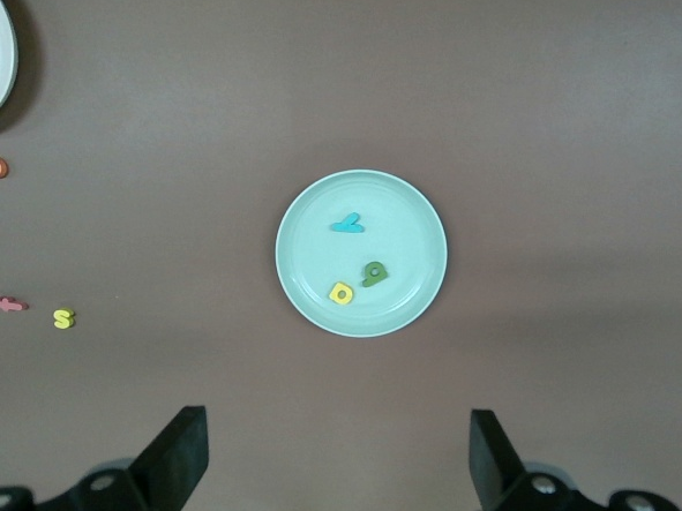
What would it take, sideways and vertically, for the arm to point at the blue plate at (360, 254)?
0.1 centimeters right and 1.9 centimeters up, then it's aligned.
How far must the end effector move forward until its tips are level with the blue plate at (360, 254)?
37.8 centimeters or so.
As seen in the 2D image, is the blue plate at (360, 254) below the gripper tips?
No.
